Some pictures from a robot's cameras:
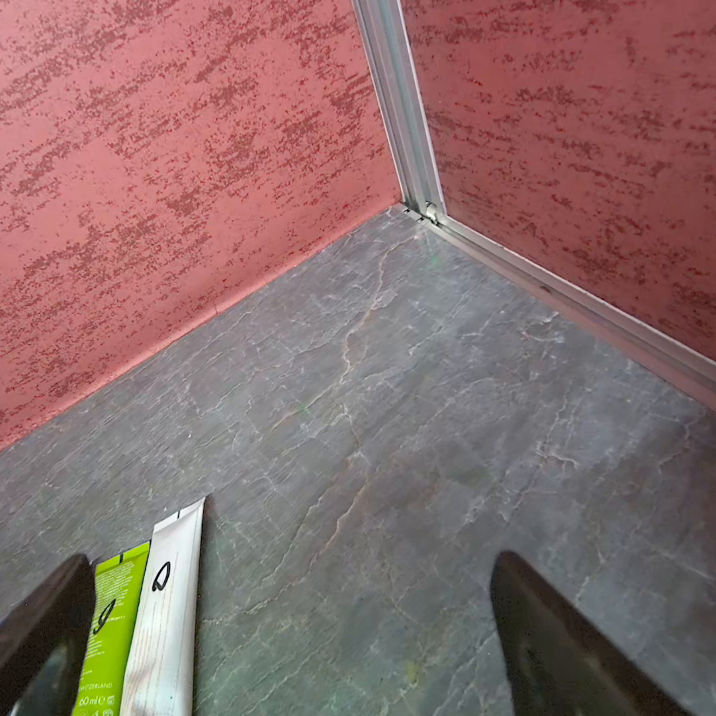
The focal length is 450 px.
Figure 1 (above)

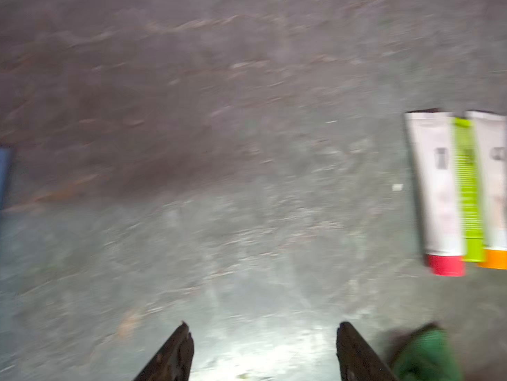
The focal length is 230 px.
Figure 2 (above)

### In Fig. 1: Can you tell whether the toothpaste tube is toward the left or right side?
left

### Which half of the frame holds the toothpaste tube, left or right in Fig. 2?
right

